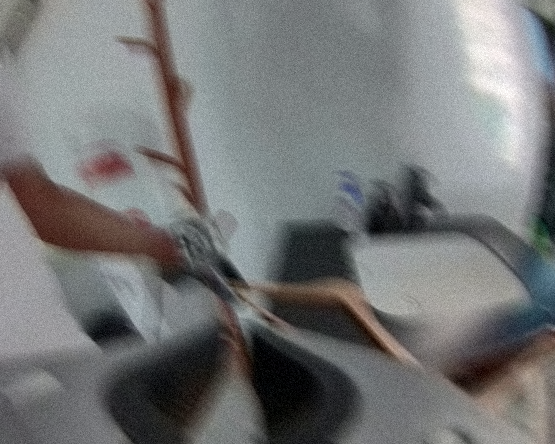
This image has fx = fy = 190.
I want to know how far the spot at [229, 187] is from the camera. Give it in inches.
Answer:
26.1
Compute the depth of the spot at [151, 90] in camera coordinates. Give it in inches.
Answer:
21.0
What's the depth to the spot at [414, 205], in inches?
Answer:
20.9
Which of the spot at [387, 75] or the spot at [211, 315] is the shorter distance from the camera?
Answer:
spot at [387, 75]
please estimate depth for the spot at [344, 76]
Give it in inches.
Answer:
18.8
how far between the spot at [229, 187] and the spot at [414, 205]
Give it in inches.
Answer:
23.5
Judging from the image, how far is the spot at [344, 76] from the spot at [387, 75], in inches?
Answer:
5.1
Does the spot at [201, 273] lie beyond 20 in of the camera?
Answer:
No.
